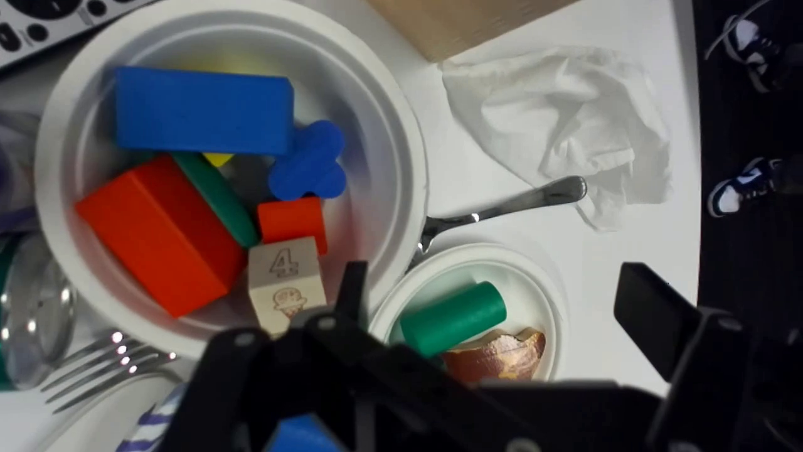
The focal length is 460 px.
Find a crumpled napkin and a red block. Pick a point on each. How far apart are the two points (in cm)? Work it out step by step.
Crumpled napkin: pixel (564, 113), depth ≈ 28.8 cm
Red block: pixel (160, 231), depth ≈ 18.0 cm
Difference in the image plane ≈ 20.8 cm
Depth difference = 28.8 − 18.0 = 10.8 cm
Total distance = √(difference in the image plane² + depth difference²) = √(20.8² + 10.8²) = 23.4 cm
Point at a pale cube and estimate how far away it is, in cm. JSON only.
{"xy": [285, 280], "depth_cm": 19.4}
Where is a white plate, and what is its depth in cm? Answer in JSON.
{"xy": [495, 252], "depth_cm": 29.4}
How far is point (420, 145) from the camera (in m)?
0.216
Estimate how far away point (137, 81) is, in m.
0.161
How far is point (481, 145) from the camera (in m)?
0.293
